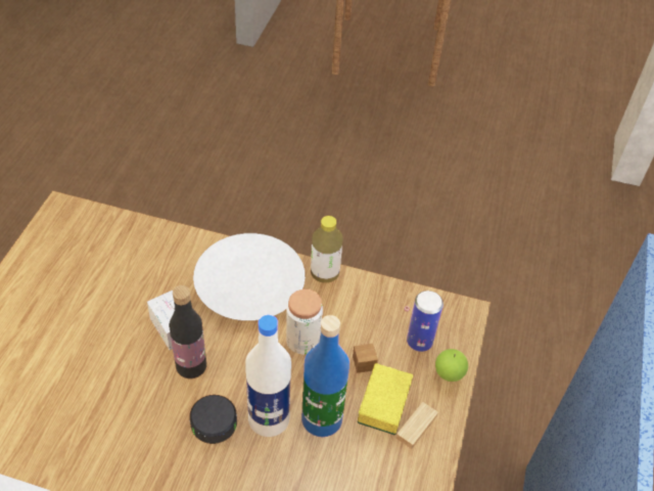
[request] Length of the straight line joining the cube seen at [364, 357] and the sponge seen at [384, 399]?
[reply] I get 0.10 meters.
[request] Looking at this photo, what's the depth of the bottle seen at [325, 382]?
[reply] Estimated at 1.33 meters.
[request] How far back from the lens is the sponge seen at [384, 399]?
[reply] The camera is 1.49 meters from the sponge seen at [384, 399].
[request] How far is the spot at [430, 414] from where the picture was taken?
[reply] About 1.50 meters.
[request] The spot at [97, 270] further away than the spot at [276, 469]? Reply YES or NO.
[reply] YES
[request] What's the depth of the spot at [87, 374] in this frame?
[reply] Estimated at 1.53 meters.
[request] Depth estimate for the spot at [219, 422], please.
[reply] 1.44 meters, roughly.
